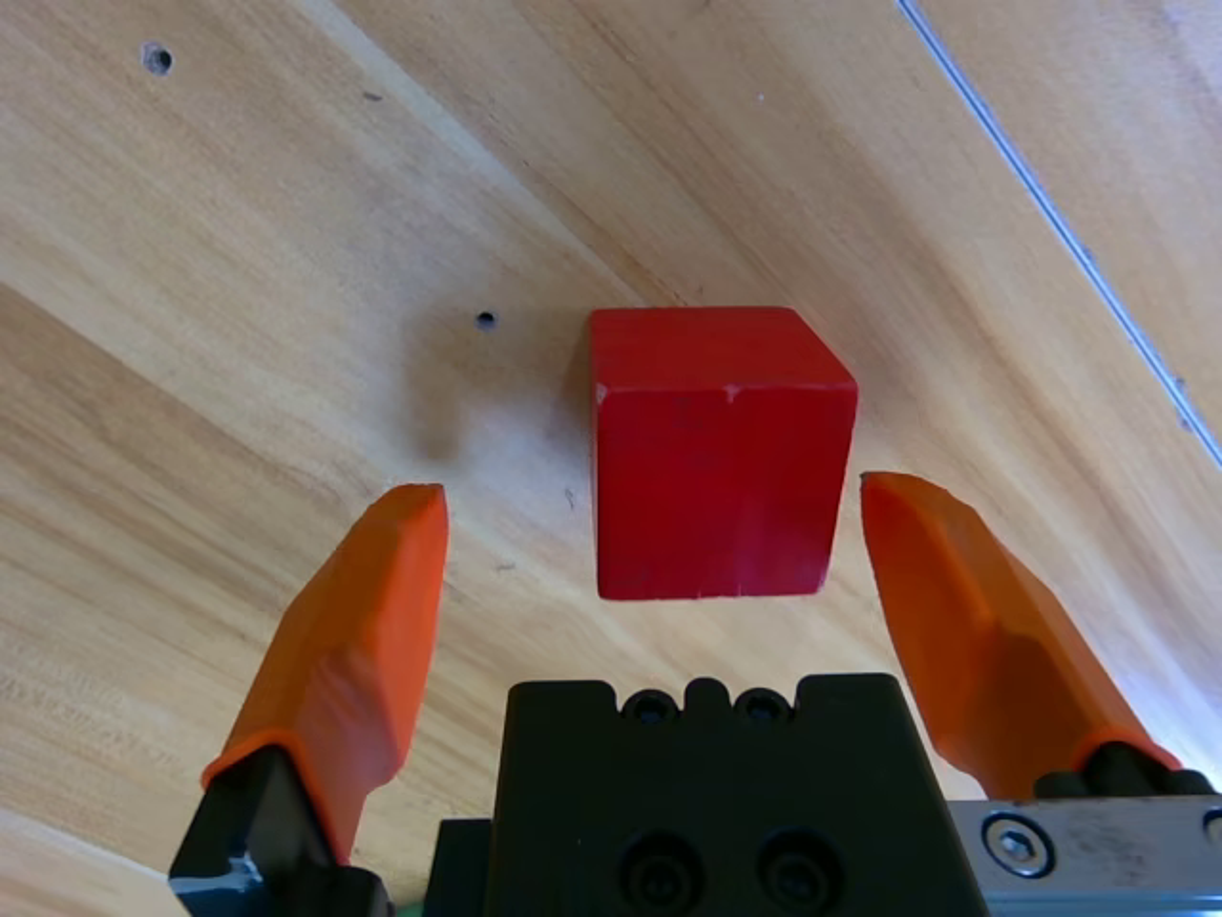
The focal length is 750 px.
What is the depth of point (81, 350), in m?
0.143
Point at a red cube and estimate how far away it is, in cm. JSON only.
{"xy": [722, 405], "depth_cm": 11.2}
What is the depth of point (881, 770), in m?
0.070
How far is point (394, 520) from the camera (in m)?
0.119
